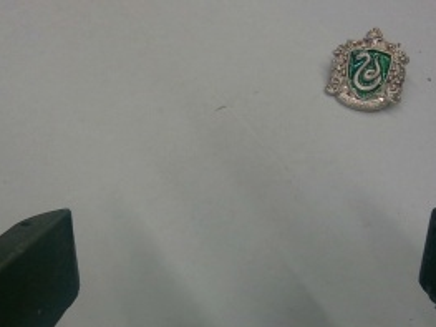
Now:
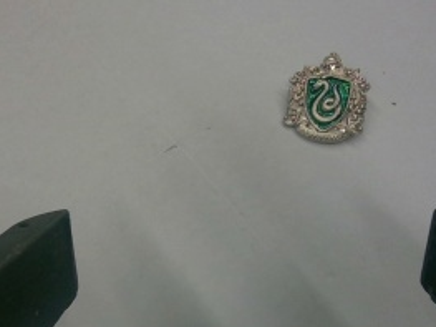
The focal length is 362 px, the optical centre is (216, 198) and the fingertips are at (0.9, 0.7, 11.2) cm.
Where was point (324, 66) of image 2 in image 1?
[366, 40]
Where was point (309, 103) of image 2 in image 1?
[351, 73]
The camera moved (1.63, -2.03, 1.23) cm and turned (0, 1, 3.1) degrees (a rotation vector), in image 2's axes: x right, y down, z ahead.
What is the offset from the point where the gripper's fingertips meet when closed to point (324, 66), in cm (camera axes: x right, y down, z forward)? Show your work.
Match in image 1: (366, 40)
Lens distortion: small
Corrected for the turn = (366, 40) rotated by (0, -1, -3.1) degrees = (350, 33)
Parallax in y = 33 − 66 = -33 px
Pixels from centre = 33 − 198 = -165 px
Depth = (focal length × move down − pixels from centre × move ahead) / parallax = (362 × (-2.03) − (-165) × 1.23) / (-33) = (-734.86 − (-202.95)) / (-33) = -531.91 / (-33) = 16.1 cm
Right of the camera = (x − centre x) × depth / focal length = (324 − 216) × 16.1 / 362 = 4.8 cm
Down from the camera = (y − centre y) × depth / focal length = (66 − 198) × 16.1 / 362 = -5.9 cm
From the fingertips = (right, down, depth) − fingertips = (4.8, -5.9, 16.1) − (0.9, 0.7, 11.2) = (3.9, -6.6, 4.9) cm
Would the fingertips close on that exact spot? no
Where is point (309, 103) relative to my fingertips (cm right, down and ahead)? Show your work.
Match in image 1: (351, 73)
Lens distortion: small
Corrected for the turn = (351, 73) rotated by (0, -1, -3.1) degrees = (337, 67)
Parallax in y = 67 − 103 = -36 px
Pixels from centre = 67 − 198 = -131 px
Depth = (focal length × move down − pixels from centre × move ahead) / parallax = (362 × (-2.03) − (-131) × 1.23) / (-36) = (-734.86 − (-161.13)) / (-36) = -573.73 / (-36) = 15.9 cm
Right of the camera = (x − centre x) × depth / focal length = (309 − 216) × 15.9 / 362 = 4.1 cm
Down from the camera = (y − centre y) × depth / focal length = (103 − 198) × 15.9 / 362 = -4.2 cm
From the fingertips = (right, down, depth) − fingertips = (4.1, -4.2, 15.9) − (0.9, 0.7, 11.2) = (3.2, -4.9, 4.7) cm
Would the fingertips close on that exact spot? no
